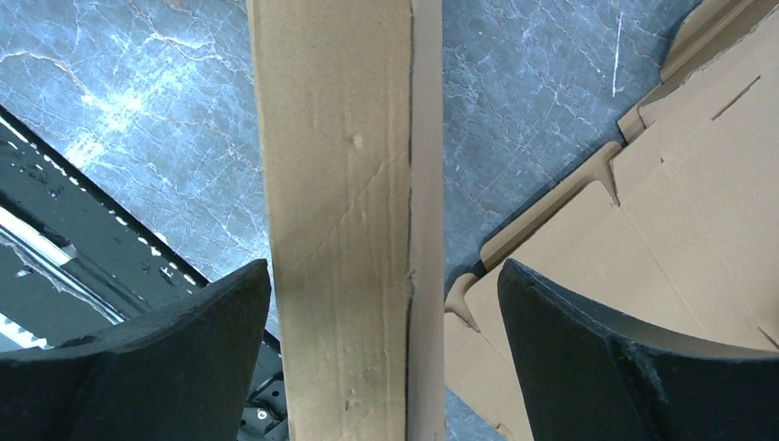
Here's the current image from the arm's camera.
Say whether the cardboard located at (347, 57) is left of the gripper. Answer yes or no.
yes

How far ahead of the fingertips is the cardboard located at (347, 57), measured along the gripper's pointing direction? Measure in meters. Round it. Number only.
0.05

